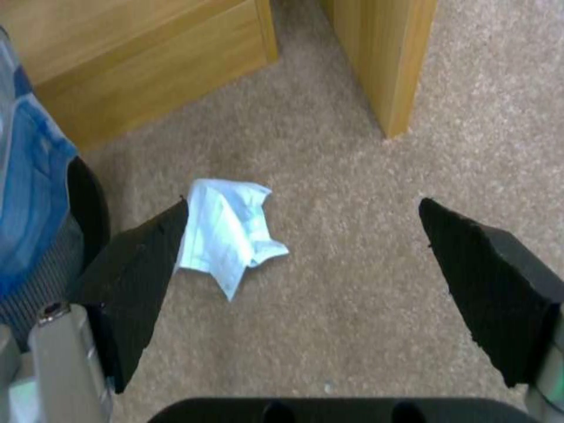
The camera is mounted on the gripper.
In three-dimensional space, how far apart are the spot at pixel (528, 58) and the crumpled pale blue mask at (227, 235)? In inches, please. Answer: The distance is about 14.7 in.
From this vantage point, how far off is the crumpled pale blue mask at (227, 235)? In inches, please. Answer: Estimated at 11.1 in.
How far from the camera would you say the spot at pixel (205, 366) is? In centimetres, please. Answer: Looks like 27.2 cm.
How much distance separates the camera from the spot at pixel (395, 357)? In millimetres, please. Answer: About 248 mm from the camera.
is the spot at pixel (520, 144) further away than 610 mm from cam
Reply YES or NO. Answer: NO
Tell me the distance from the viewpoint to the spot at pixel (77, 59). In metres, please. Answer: The depth is 0.333 m.
